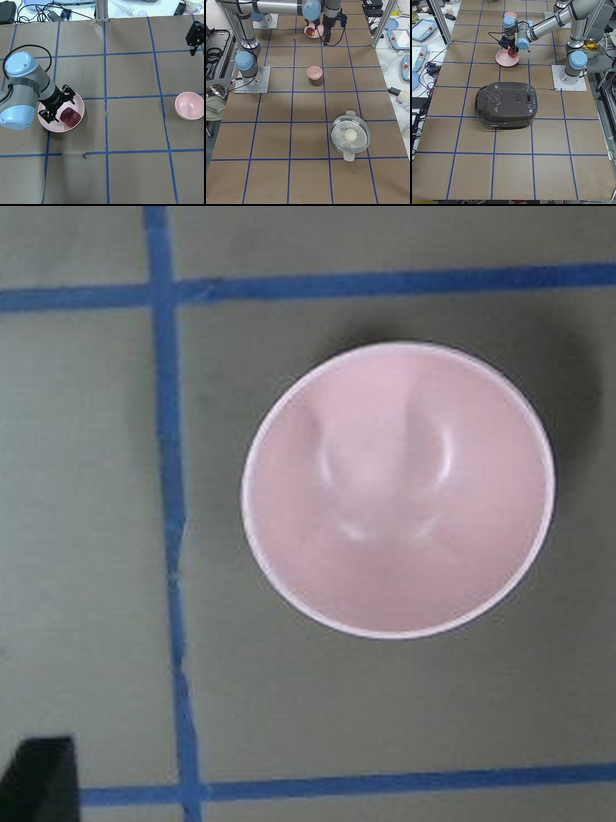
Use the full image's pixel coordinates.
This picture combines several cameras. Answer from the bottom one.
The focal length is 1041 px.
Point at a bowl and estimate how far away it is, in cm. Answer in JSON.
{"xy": [397, 492], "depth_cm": 45.3}
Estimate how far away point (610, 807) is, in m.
0.50
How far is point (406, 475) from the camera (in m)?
0.45
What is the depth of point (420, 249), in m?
0.43
